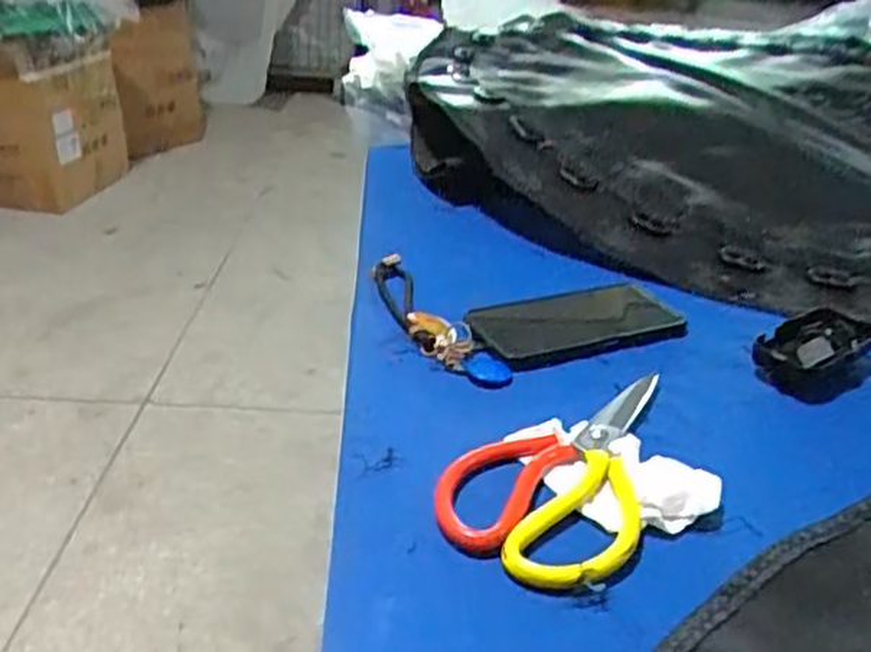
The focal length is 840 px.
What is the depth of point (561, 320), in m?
0.641
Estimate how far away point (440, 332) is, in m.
0.645
